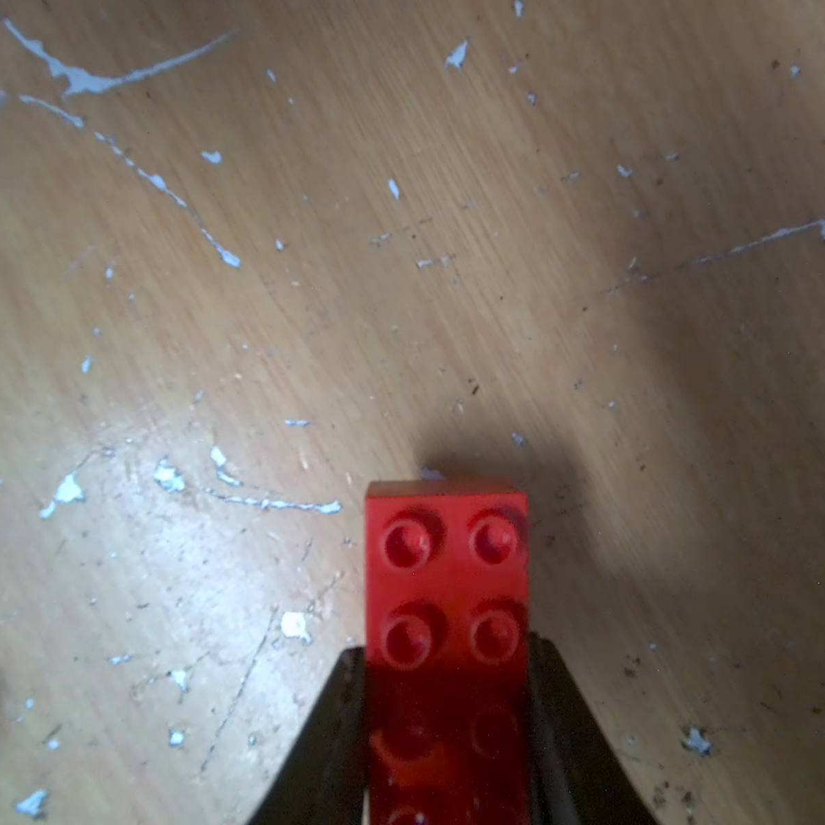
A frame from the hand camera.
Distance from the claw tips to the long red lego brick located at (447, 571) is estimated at 2.7 cm.
